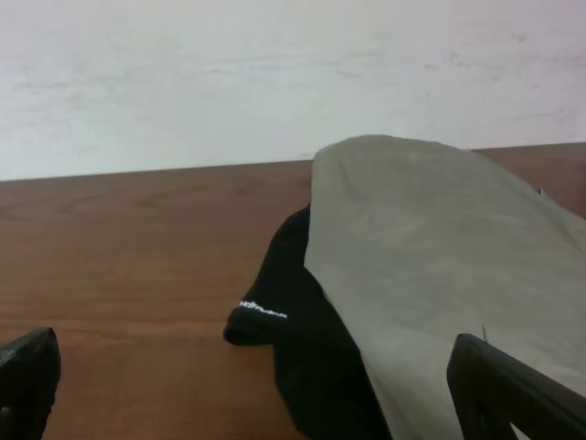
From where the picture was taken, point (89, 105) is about 533 mm away.
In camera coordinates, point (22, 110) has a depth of 525 mm.
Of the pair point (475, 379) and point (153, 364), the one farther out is point (153, 364).
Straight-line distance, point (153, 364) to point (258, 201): 263 mm.
